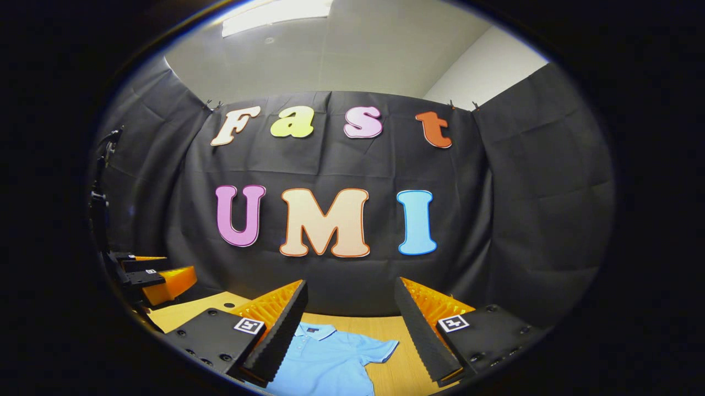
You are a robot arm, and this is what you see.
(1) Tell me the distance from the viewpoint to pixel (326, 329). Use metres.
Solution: 0.475 meters
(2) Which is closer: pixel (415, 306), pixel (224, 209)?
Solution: Pixel (415, 306)
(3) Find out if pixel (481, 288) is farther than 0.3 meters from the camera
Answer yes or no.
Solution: Yes
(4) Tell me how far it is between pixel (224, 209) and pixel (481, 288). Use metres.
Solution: 1.306 meters
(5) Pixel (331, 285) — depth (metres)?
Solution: 0.628 meters
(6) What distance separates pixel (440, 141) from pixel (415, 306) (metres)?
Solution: 1.003 meters
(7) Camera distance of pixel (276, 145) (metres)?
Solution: 0.753 meters
